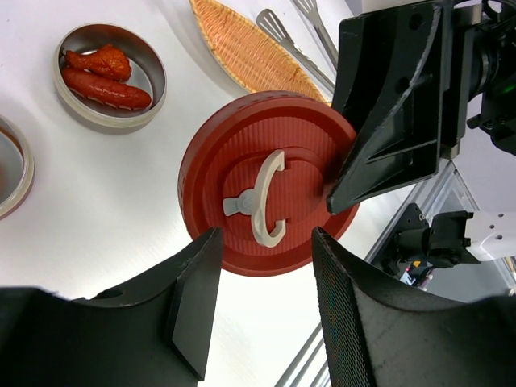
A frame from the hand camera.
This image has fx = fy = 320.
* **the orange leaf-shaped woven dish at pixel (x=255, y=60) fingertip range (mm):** 416
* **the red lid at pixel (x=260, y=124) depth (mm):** 170
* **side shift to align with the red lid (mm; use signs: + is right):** -2
